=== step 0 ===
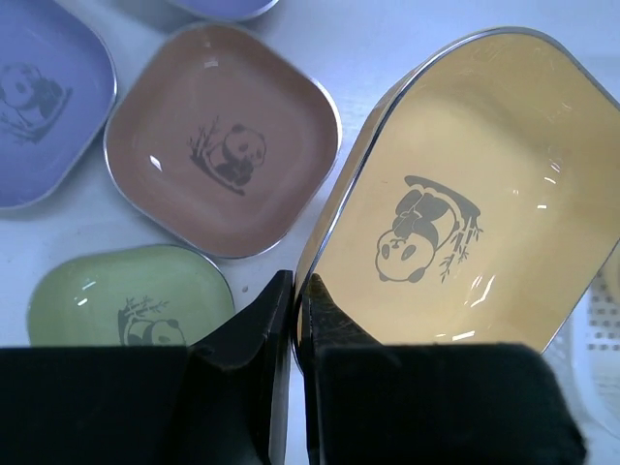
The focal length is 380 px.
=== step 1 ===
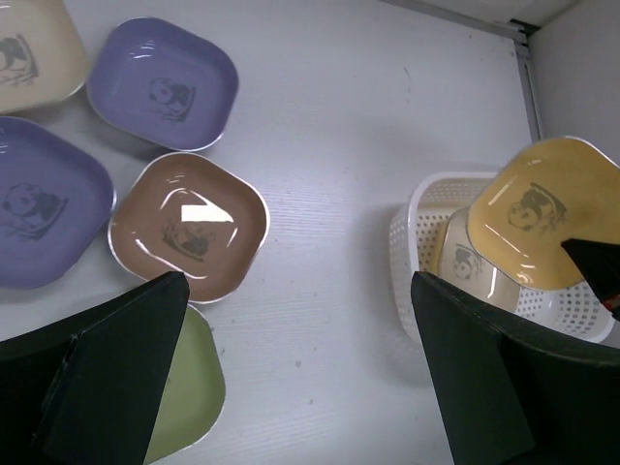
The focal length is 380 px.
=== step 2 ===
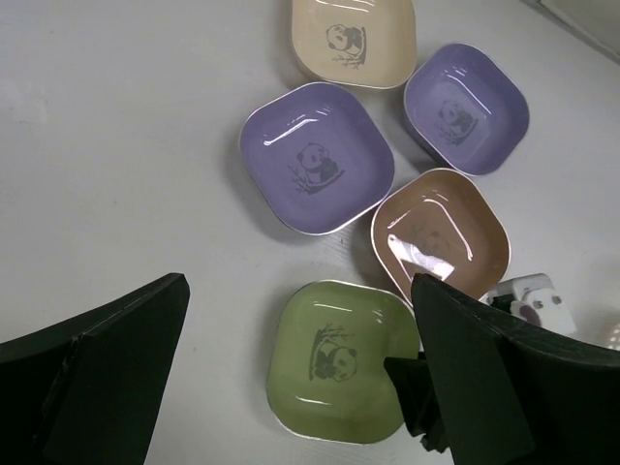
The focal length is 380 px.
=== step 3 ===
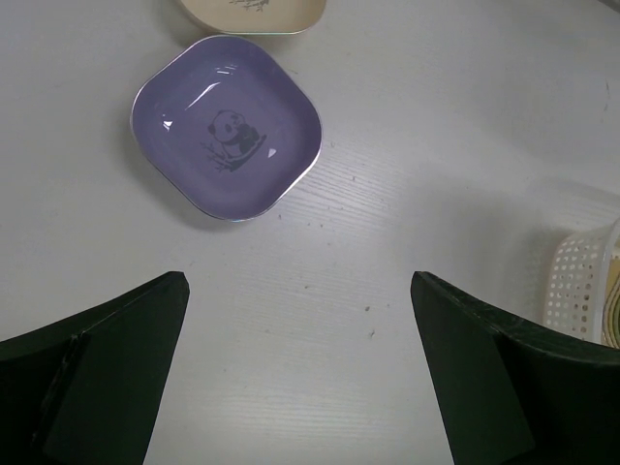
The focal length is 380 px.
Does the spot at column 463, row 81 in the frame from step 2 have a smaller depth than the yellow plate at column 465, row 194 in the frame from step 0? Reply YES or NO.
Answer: NO
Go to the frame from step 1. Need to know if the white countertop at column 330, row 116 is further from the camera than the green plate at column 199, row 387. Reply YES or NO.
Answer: YES
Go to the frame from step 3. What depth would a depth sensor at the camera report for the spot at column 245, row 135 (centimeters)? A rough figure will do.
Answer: 36 cm
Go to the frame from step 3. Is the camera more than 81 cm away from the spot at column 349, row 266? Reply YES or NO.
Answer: NO
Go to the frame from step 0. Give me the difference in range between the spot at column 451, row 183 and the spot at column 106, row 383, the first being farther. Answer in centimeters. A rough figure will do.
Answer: 13 cm
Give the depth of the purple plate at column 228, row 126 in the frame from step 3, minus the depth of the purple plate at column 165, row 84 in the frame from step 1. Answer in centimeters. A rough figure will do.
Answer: -9 cm
